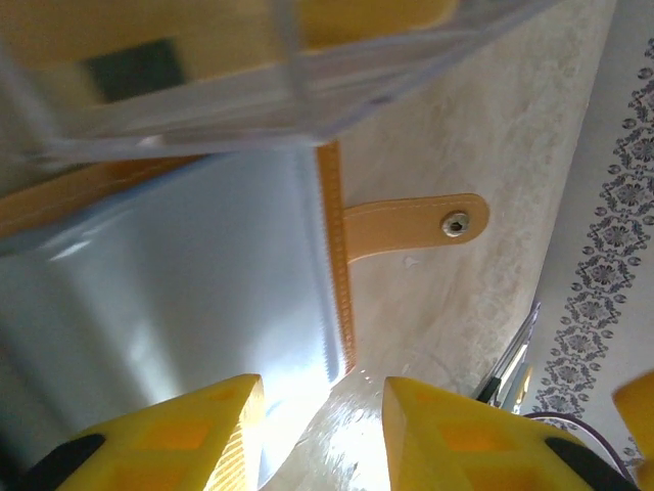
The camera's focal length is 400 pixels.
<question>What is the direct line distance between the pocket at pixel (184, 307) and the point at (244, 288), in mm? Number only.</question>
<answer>16</answer>
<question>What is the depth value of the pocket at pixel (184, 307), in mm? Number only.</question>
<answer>83</answer>
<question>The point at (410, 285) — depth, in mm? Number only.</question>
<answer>199</answer>
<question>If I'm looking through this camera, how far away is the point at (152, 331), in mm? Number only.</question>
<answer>78</answer>
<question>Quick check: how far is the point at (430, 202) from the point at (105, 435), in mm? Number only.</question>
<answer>114</answer>
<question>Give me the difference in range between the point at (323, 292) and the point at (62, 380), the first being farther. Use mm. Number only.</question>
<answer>54</answer>
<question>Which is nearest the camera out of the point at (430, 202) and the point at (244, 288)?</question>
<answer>point at (244, 288)</answer>
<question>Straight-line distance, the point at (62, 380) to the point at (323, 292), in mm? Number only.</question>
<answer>71</answer>
